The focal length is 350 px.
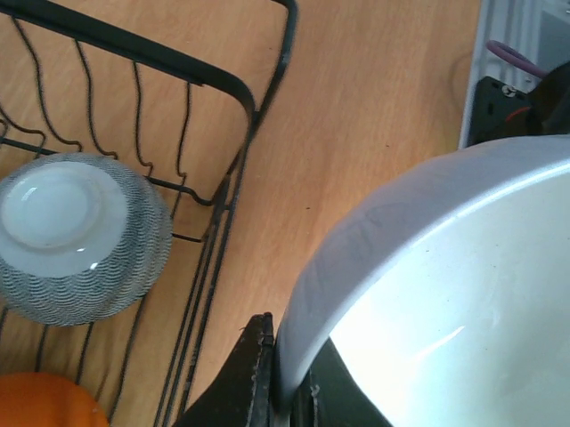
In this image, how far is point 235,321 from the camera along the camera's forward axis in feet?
0.921

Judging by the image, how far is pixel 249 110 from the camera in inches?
6.33

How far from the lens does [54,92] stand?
0.287 meters

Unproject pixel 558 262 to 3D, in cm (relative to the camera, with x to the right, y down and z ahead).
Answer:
(8.3, 1.6, 10.4)

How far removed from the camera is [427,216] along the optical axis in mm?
57

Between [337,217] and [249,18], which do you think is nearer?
[337,217]

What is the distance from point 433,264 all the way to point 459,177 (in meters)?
0.048

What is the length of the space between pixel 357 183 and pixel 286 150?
0.250ft

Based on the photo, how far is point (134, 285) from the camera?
0.218 metres

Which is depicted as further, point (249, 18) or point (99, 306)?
point (249, 18)

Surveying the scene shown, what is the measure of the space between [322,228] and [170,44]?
0.222 metres

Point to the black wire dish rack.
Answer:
(223,80)

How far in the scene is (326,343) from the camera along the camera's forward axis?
72 millimetres

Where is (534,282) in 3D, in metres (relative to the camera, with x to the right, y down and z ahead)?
(0.080, 0.023, 0.109)

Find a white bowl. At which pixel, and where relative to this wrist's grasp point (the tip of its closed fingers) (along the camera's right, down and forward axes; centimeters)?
(445, 285), offset (5.0, -1.1, 1.2)

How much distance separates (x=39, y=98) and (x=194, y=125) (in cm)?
12.4

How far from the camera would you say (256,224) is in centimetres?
30.4

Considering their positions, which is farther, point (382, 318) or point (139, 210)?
point (139, 210)

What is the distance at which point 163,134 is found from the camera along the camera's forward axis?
302mm
